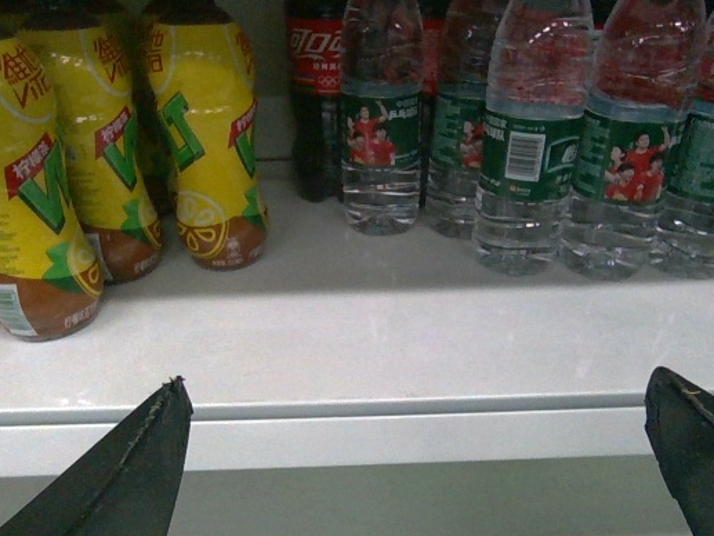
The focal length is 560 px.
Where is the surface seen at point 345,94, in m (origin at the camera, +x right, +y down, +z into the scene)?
(-0.008, -0.129, 0.418)

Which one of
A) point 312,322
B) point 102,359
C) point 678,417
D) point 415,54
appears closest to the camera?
point 678,417

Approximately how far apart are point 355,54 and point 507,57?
11.2cm

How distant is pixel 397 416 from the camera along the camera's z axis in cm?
29.1

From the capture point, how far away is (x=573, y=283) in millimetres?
394

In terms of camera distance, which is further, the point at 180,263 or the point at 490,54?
the point at 180,263

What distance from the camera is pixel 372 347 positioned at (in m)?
0.333

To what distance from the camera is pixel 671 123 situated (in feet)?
1.104

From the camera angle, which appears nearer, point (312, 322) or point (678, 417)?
point (678, 417)

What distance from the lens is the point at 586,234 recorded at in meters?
0.387

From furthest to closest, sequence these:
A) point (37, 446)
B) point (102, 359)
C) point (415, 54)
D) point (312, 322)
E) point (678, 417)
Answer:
1. point (415, 54)
2. point (312, 322)
3. point (102, 359)
4. point (37, 446)
5. point (678, 417)

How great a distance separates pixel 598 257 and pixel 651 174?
0.067 m

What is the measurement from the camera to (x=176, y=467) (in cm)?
9.2

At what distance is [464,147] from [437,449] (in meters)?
0.229

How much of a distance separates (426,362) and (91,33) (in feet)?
0.886

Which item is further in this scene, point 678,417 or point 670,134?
point 670,134

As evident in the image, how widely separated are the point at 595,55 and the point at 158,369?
323 millimetres

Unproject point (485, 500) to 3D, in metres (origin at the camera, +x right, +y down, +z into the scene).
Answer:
(0.123, 0.224, 0.524)

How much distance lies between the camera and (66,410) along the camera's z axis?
28.7cm

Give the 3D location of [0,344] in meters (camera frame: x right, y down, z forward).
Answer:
(-0.212, 0.046, 0.332)

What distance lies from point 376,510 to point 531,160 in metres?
0.350

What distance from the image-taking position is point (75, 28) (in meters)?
0.318

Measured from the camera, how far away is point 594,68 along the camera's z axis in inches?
13.59
